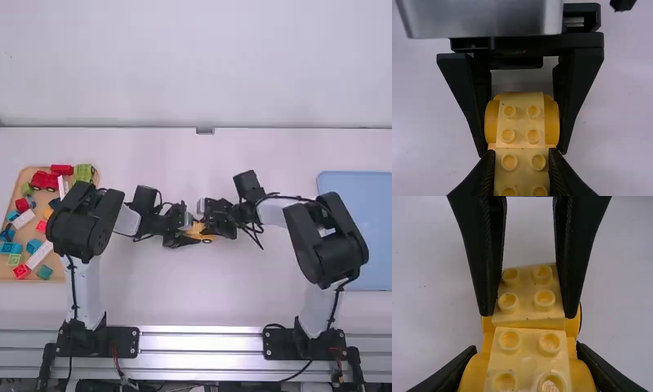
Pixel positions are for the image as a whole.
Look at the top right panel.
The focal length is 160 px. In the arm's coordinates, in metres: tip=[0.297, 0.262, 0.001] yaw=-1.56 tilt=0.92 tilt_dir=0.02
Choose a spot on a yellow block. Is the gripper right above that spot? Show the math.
Yellow block: pixel (524, 174)
Spot straight below the gripper: (524, 158)
Gap right in the image ≈ 0.000 m
Gap up in the image ≈ -0.009 m
Image right, in the arm's axes = (cos(yaw), sin(yaw)) = (cos(-1.56), sin(-1.56)) = (0.011, -1.000)
Image up, in the arm's axes = (-sin(yaw), cos(yaw)) = (1.000, 0.011)
Move = gap right · image right + gap up · image up = 0.000 · (0.011, -1.000) + (-0.009) · (1.000, 0.011) = (-0.009, 0.000) m
Goal = tip + move = (0.297, 0.262) + (-0.009, 0.000) = (0.288, 0.262) m
Distance to move = √((-0.009)² + 0.000²) = 0.009 m
Lined up (within 0.02 m)? 0.009 < 0.02, so yes
